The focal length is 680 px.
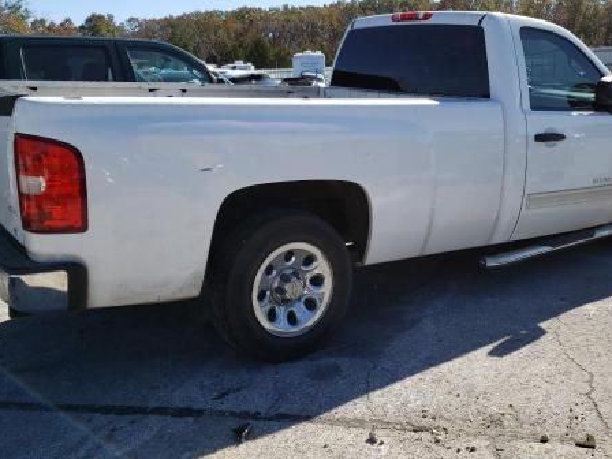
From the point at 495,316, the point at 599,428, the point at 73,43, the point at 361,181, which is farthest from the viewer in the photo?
the point at 73,43

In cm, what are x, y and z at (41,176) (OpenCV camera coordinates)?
(-116, -23, 298)

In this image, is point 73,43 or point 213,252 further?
point 73,43

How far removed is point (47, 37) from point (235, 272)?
4605 mm

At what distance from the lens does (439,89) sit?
15.7 feet

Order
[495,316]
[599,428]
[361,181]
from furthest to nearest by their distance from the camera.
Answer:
[495,316] → [361,181] → [599,428]

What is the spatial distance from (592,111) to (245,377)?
10.7 ft

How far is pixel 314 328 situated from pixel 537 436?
4.43ft

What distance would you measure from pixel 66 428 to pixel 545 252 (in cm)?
335

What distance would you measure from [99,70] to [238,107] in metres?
4.26

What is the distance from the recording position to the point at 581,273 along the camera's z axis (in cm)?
538

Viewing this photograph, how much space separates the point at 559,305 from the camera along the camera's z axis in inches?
185

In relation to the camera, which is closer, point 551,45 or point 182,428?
point 182,428

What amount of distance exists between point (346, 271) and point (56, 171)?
169 cm

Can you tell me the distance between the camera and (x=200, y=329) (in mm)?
4459

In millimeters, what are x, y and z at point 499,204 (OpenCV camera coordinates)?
(1287, -169, 4457)

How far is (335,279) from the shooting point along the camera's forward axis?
3894mm

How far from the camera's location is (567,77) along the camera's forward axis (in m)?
5.00

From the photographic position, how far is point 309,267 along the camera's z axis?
383 centimetres

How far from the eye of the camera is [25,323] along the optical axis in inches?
184

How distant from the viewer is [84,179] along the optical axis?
3010mm

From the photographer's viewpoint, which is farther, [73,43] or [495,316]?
[73,43]

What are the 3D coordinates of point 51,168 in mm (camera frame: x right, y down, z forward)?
(-1114, -267, 2974)
